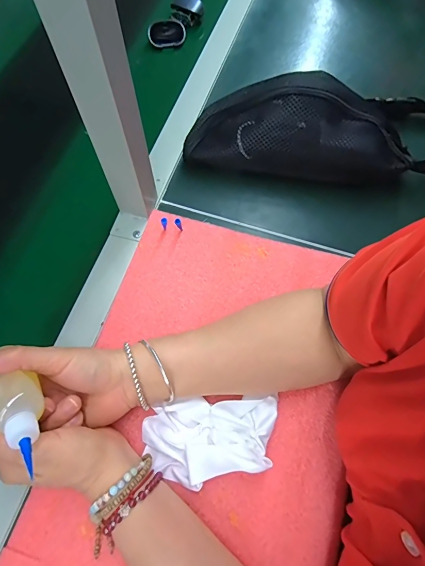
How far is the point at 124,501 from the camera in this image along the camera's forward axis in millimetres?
253

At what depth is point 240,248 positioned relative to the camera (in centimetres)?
40.1

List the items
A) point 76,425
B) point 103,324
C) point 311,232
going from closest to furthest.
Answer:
point 76,425 → point 103,324 → point 311,232

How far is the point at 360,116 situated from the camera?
40.6 centimetres

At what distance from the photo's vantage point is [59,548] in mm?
286

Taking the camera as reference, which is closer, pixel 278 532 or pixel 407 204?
pixel 278 532

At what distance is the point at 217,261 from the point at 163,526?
0.831 ft

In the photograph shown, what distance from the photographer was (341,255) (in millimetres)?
400

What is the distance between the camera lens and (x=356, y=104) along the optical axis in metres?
0.404

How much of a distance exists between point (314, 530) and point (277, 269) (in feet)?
0.819

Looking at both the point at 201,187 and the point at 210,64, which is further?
the point at 210,64

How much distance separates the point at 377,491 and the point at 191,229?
0.996ft

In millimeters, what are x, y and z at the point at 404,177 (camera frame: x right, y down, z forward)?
(253, -140, 450)

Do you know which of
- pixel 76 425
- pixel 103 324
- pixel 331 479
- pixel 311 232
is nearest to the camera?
pixel 76 425

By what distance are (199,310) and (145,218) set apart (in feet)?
0.453

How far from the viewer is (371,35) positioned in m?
0.557

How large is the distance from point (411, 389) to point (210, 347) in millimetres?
154

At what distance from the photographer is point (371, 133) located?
0.409 meters

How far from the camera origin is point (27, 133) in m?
0.624

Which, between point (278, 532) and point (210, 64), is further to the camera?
point (210, 64)

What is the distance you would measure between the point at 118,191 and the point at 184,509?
317 mm

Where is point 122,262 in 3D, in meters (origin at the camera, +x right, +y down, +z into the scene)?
(-0.106, -0.025, 0.401)

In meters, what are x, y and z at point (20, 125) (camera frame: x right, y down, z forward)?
(-0.346, -0.285, 0.615)
